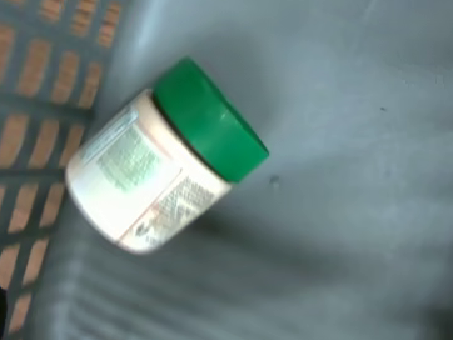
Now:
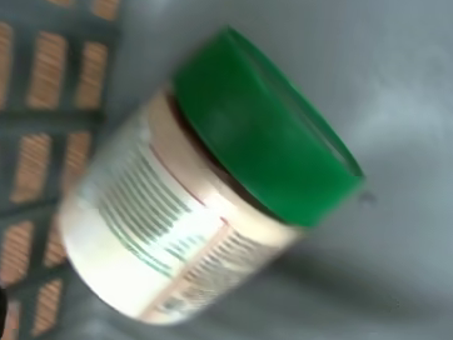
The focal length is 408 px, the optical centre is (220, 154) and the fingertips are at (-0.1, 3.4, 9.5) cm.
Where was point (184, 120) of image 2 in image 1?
[159, 108]
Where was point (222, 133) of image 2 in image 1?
[183, 116]
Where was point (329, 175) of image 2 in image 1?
[249, 149]
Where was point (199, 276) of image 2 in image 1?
[163, 208]
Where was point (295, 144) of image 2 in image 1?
[229, 126]
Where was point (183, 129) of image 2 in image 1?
[158, 113]
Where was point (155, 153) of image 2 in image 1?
[140, 126]
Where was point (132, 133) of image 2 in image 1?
[124, 116]
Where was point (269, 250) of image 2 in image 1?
[209, 196]
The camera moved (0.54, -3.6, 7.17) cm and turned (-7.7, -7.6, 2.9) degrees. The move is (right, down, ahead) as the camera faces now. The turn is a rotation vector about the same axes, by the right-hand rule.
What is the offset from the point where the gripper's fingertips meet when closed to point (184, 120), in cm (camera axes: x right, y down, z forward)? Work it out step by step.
In image 1: (159, 108)
Lens distortion: small
Without the rotation = (159, 108) rotated by (7.7, 7.6, -2.9) degrees = (209, 54)
Parallax in y = 54 - 120 = -66 px
Pixels from centre = 54 - 154 = -100 px
Depth = (focal length · move down - pixels from centre · move ahead) / parallax = (408 · (-3.6) - (-100) · 7.17) / (-66) = (-1468.8 - (-717)) / (-66) = -751.8 / (-66) = 11.4 cm
Right of the camera = (x - centre x) · depth / focal length = (184 - 220) · 11.4 / 408 = -1.0 cm
Down from the camera = (y - centre y) · depth / focal length = (120 - 154) · 11.4 / 408 = -1.0 cm
Offset = (right, down, depth) - fingertips = (-1.0, -1.0, 11.4) - (-0.1, 3.4, 9.5) = (-0.9, -4.4, 1.9) cm
Between the fingers? no
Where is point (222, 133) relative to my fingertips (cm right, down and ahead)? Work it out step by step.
In image 1: (183, 116)
Lens distortion: small
Without the rotation = (183, 116) rotated by (7.7, 7.6, -2.9) degrees = (234, 60)
Parallax in y = 60 - 133 = -73 px
Pixels from centre = 60 - 154 = -94 px
Depth = (focal length · move down - pixels from centre · move ahead) / parallax = (408 · (-3.6) - (-94) · 7.17) / (-73) = (-1468.8 - (-673.98)) / (-73) = -794.82 / (-73) = 10.9 cm
Right of the camera = (x - centre x) · depth / focal length = (222 - 220) · 10.9 / 408 = 0.1 cm
Down from the camera = (y - centre y) · depth / focal length = (133 - 154) · 10.9 / 408 = -0.6 cm
Offset = (right, down, depth) - fingertips = (0.1, -0.6, 10.9) - (-0.1, 3.4, 9.5) = (0.2, -4.0, 1.4) cm
Between the fingers? no
